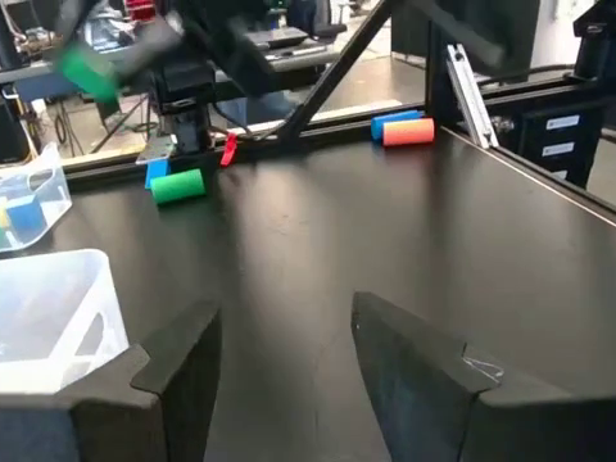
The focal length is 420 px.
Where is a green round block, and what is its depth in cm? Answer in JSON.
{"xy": [177, 186], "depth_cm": 48.3}
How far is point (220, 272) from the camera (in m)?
0.357
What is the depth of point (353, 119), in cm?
62.0
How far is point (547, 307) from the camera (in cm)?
26.5
